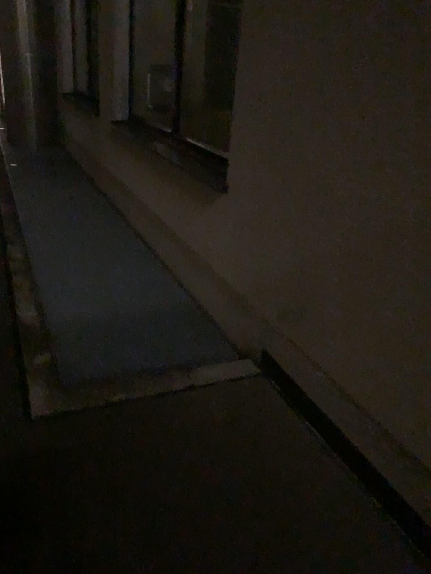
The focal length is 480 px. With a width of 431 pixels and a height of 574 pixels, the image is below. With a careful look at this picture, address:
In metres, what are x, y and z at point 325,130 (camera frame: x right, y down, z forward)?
(0.41, -0.56, 1.77)

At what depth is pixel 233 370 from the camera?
2.40 m

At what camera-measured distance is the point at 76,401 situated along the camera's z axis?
209 centimetres

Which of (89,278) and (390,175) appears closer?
(390,175)

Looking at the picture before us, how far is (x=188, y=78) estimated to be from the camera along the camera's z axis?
12.6ft

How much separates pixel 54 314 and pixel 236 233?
1.17 m

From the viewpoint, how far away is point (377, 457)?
1713mm

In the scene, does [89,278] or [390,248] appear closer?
[390,248]

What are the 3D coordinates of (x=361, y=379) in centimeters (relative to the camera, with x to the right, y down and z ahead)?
(54, 36, 174)

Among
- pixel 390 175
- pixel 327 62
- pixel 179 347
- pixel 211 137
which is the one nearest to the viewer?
pixel 390 175

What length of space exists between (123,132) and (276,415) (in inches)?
128

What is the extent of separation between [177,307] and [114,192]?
90.6 inches

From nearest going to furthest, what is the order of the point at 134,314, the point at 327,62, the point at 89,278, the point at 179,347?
1. the point at 327,62
2. the point at 179,347
3. the point at 134,314
4. the point at 89,278

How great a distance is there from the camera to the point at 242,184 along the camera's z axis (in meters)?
2.43

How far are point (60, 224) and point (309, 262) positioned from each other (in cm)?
290

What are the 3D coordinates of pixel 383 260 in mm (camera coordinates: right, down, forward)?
(558, -68, 1568)

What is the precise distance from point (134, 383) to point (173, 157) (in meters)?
1.74

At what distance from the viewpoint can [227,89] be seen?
11.9 ft

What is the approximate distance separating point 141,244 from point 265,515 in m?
2.74

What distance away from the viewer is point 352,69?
161 cm

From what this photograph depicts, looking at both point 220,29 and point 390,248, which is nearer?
point 390,248

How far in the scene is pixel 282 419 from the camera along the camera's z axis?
6.84ft

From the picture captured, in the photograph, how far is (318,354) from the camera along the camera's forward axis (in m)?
1.98
